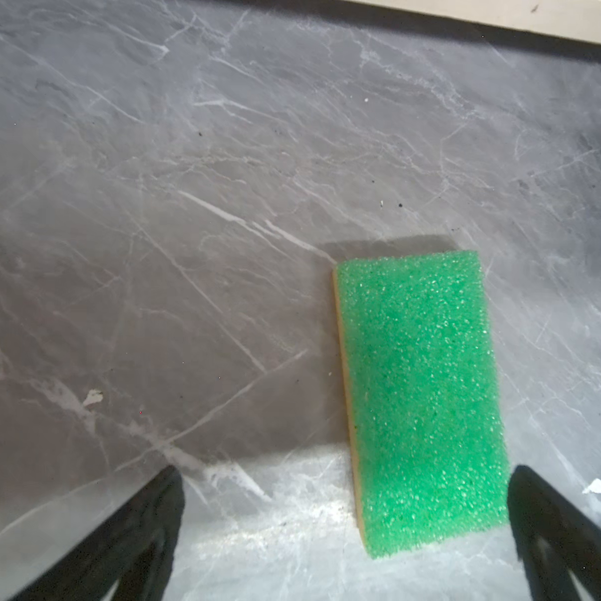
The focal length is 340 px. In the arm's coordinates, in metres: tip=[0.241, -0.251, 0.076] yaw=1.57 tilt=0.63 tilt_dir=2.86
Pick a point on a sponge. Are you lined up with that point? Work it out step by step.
Sponge: at (422, 401)
Going straight down, the gripper lands at: (316, 430)
Gap right in the picture ~ 0.044 m
Gap up in the picture ~ 0.014 m
Picture right, in the arm's axes = (cos(yaw), sin(yaw)) = (cos(1.57), sin(1.57)) = (0.001, 1.000)
Picture up, in the arm's axes = (-sin(yaw), cos(yaw)) = (-1.000, 0.001)
Move = gap right * picture right + gap up * picture up = 0.044 * (0.001, 1.000) + 0.014 * (-1.000, 0.001) = (-0.014, 0.044) m
Target = tip + move = (0.241, -0.251) + (-0.014, 0.044) = (0.227, -0.207) m
Distance to move = sqrt((-0.014)**2 + 0.044**2) = 0.046 m
Lined up (within 0.02 m)? 0.046 >= 0.02, so no
